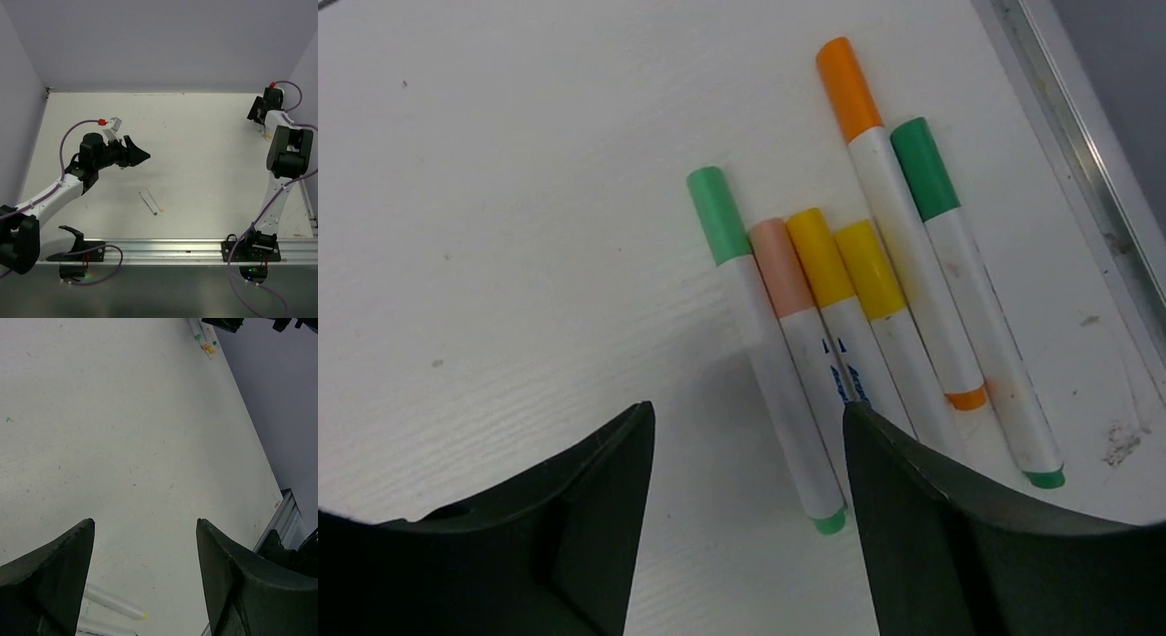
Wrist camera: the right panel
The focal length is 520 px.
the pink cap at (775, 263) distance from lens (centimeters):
16
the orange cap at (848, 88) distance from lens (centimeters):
16
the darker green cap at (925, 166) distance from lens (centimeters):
16
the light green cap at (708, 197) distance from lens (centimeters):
16
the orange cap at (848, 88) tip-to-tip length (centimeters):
3
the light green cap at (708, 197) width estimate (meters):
0.01
